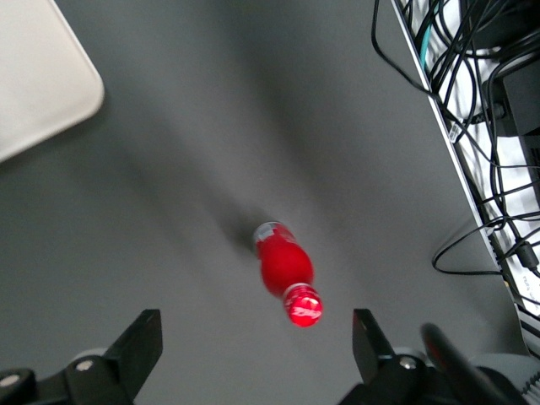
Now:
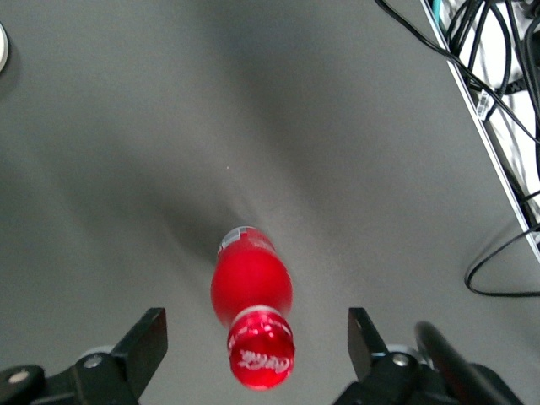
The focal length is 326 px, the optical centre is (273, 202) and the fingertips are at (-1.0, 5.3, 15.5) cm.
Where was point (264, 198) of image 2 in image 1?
[287, 201]
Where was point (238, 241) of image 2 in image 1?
[273, 236]
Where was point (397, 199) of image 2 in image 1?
[385, 202]
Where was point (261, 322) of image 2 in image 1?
[302, 292]
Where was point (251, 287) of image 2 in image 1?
[291, 271]
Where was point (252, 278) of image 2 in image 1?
[291, 265]
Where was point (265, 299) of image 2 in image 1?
[301, 279]
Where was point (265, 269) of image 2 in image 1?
[297, 258]
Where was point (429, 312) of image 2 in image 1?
[404, 285]
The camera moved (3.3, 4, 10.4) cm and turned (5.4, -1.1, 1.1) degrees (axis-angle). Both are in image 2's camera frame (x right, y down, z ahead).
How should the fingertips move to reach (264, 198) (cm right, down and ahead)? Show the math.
In image 1: (287, 201)
Lens distortion: small
Corrected for the turn = (287, 201) rotated by (-5.4, 1.1, -1.1) degrees = (294, 231)
Disparity in y = 231 - 198 = 33 px
Pixels from centre = 231 - 202 = 29 px
Depth = (focal length * move down - pixels from centre * move ahead) / disparity = (326 * 4 - 29 * 10.4) / 33 = (1304 - 301.6) / 33 = 1002.4 / 33 = 30.4 cm
Right of the camera = (x - centre x) * depth / focal length = (264 - 273) * 30.4 / 326 = -0.8 cm
Down from the camera = (y - centre y) * depth / focal length = (198 - 202) * 30.4 / 326 = -0.4 cm
From the fingertips = (right, down, depth) - fingertips = (-0.8, -0.4, 30.4) - (-1.0, 5.3, 15.5) = (0.2, -5.7, 14.9) cm
Would the fingertips close on that exact spot? no
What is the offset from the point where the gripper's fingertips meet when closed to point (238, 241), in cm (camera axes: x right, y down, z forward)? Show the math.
In image 1: (273, 236)
Lens distortion: small
Corrected for the turn = (273, 236) rotated by (-5.4, 1.1, -1.1) degrees = (280, 267)
Disparity in x = 280 - 238 = 42 px
Pixels from centre = 280 - 273 = 7 px
Depth = (focal length * move right - pixels from centre * move ahead) / disparity = (326 * 3.3 - 7 * 10.4) / 42 = (1075.8 - 72.8) / 42 = 1003 / 42 = 23.9 cm
Right of the camera = (x - centre x) * depth / focal length = (238 - 273) * 23.9 / 326 = -2.6 cm
Down from the camera = (y - centre y) * depth / focal length = (241 - 202) * 23.9 / 326 = 2.9 cm
From the fingertips = (right, down, depth) - fingertips = (-2.6, 2.9, 23.9) - (-1.0, 5.3, 15.5) = (-1.6, -2.4, 8.4) cm
Would the fingertips close on that exact spot? no
